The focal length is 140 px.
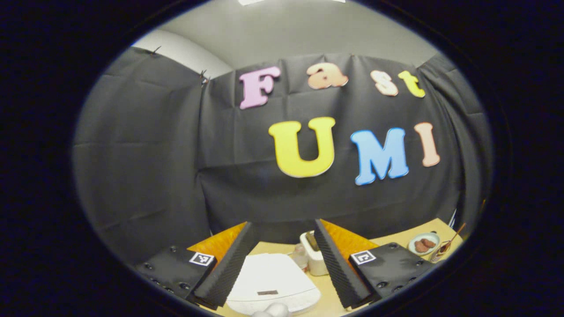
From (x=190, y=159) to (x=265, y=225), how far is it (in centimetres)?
67.6

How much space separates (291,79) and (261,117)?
0.362 metres

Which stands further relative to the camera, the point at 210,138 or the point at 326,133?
the point at 210,138

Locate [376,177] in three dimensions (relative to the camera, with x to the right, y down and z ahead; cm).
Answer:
(52.3, 10.7, 65.1)

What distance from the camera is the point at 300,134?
0.755 meters

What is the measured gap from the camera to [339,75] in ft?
2.341

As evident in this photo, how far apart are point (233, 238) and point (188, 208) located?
824 mm

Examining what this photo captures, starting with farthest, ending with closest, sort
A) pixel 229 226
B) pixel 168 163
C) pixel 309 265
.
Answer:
pixel 229 226
pixel 168 163
pixel 309 265

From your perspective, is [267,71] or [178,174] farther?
[267,71]

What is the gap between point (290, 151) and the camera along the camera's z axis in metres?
0.752

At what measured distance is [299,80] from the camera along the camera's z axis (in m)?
0.773

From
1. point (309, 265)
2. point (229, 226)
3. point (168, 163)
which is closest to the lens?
point (309, 265)

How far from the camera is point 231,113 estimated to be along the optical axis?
33.05 inches

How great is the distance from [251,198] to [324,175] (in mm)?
438

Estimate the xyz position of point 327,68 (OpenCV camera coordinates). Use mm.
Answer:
(309, -713, 731)

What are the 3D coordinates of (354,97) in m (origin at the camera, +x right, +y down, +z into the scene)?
(0.434, -0.427, 0.683)

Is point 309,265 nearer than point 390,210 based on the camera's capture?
Yes

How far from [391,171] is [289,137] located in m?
0.633

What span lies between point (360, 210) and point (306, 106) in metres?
0.750

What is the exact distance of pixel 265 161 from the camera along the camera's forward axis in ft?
2.554

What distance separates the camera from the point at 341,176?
2.290ft

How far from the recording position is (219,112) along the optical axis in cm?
85.6

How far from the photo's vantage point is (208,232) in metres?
0.755
